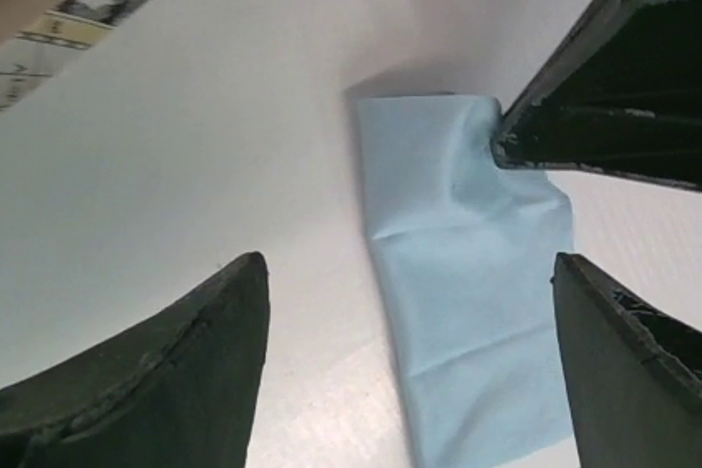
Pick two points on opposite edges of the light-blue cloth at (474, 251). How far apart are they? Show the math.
Real size: about 13.2 cm
Opposite edges: (442, 97), (518, 457)
Apparent size = sqrt((518 - 442)^2 + (457 - 97)^2) = 368 px
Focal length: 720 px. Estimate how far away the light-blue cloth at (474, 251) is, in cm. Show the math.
Depth = focal length * real size / apparent size = 720 * 13.2 / 368 = 25.8 cm
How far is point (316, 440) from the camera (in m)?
0.227
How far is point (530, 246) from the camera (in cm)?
26.3
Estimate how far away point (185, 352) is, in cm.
9.3
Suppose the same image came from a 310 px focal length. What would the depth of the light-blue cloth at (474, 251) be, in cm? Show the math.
Depth = focal length * real size / apparent size = 310 * 13.2 / 368 = 11.1 cm
